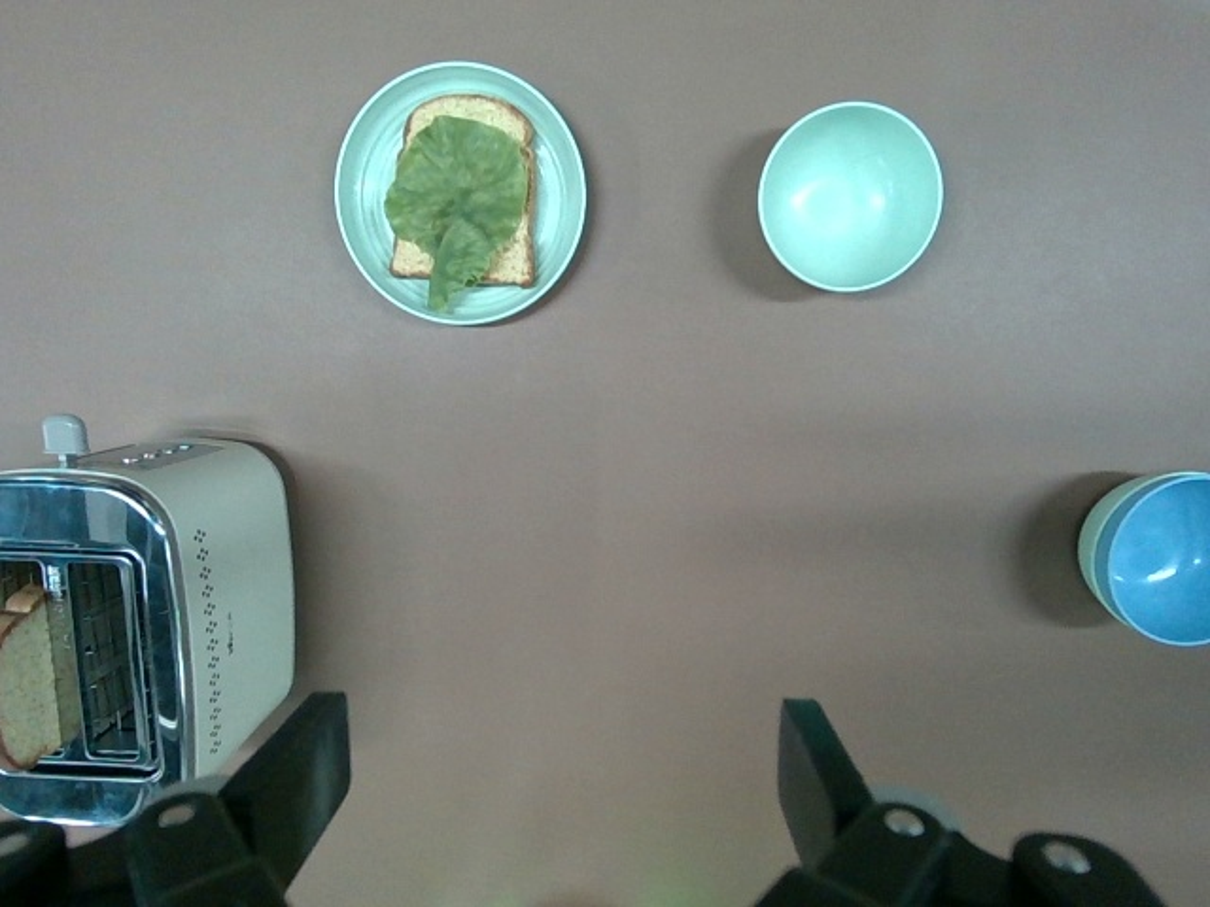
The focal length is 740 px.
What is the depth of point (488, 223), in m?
0.569
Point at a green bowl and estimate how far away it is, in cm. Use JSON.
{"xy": [851, 180], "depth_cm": 57.8}
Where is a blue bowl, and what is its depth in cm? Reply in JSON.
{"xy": [1144, 552], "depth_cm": 61.0}
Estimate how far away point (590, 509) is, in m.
0.638
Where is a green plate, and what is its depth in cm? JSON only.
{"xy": [375, 133], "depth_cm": 58.3}
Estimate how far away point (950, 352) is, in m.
0.606
